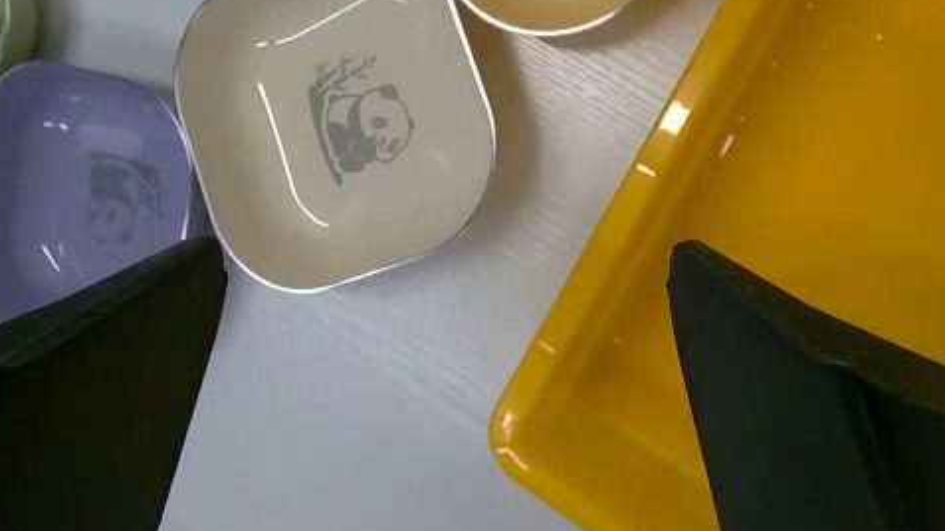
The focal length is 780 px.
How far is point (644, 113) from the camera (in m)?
0.318
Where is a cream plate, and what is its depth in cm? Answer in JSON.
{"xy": [333, 109], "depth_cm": 36.8}
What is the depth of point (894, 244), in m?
0.287
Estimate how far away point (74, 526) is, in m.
0.095
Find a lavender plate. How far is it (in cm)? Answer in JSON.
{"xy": [84, 181], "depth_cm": 42.3}
